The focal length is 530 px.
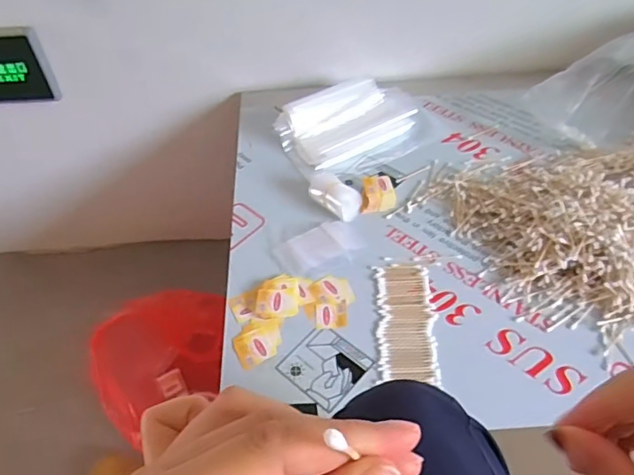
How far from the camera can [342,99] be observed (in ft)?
3.266

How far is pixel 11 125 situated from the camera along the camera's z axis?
4.434 ft

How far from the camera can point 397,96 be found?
102.8cm

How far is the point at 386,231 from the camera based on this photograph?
0.829 metres

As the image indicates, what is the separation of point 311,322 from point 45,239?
3.468ft

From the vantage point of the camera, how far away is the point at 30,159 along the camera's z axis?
4.495 ft

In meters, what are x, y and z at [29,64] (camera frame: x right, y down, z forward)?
(-0.559, -0.337, 1.024)

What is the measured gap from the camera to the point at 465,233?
80.9 cm

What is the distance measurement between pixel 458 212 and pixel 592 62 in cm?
37.3

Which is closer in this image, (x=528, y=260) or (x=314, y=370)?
(x=314, y=370)

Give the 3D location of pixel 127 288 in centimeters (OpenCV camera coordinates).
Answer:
(-57.1, 15.3, 158.2)

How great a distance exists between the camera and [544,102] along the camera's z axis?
93.7 cm

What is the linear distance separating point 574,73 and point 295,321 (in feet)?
2.124

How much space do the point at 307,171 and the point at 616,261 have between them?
49.4 cm

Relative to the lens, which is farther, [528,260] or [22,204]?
[22,204]

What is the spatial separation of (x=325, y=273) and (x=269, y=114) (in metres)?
0.416

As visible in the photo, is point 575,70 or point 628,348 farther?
point 575,70

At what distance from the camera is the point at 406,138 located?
0.972 m

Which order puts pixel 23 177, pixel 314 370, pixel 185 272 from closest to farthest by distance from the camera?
pixel 314 370, pixel 23 177, pixel 185 272

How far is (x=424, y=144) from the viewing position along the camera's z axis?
96.1cm

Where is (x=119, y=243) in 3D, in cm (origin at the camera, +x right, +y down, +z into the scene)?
(-56.0, 1.6, 149.0)

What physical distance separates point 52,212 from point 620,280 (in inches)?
52.52

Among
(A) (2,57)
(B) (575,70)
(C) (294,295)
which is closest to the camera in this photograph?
(C) (294,295)
